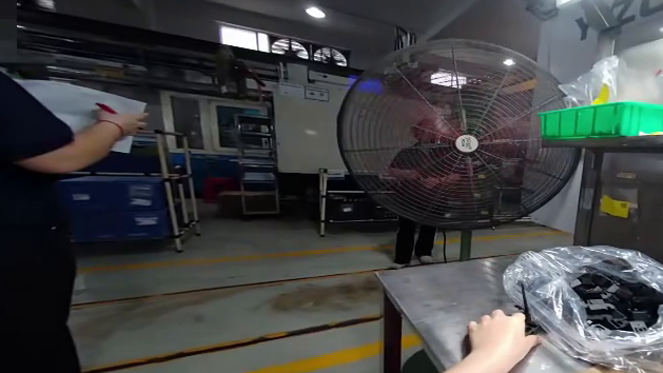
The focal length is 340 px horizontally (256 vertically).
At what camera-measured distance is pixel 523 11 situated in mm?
4204

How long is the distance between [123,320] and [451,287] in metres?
2.421

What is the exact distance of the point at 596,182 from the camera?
0.669 m

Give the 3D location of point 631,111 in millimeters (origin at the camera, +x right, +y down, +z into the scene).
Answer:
(469, -184, 437)

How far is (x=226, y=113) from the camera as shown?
20.730 feet

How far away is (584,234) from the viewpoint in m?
0.692

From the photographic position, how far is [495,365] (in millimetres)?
284

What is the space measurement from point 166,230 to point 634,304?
4.003 metres

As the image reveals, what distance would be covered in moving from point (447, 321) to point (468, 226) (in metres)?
0.678

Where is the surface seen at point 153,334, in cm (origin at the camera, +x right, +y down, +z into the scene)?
(-81.2, 100.3, 222.9)

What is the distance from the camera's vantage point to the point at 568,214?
2.903 ft

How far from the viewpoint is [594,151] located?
0.674 m

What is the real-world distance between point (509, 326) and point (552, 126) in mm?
535

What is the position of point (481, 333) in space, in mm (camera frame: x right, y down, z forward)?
(153, 227, 349)

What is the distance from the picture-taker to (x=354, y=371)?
1.435m

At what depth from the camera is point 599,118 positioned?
0.485 meters
